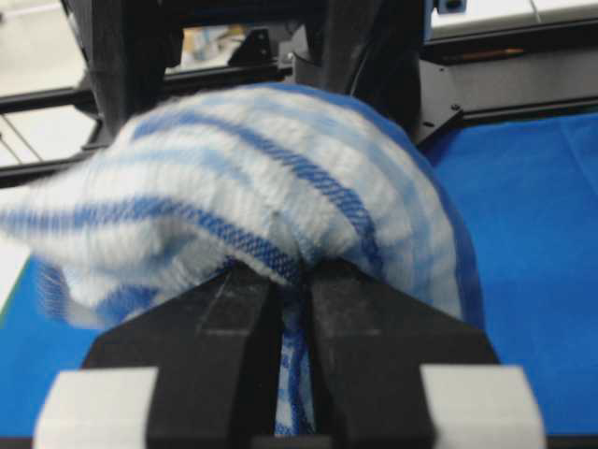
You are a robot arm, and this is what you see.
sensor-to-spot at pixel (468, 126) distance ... 664 millimetres.
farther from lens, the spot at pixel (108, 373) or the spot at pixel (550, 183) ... The spot at pixel (550, 183).
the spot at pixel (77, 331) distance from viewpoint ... 515 millimetres.
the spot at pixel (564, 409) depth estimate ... 392 millimetres.
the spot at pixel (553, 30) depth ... 776 millimetres.
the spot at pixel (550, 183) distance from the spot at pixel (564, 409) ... 243 millimetres.
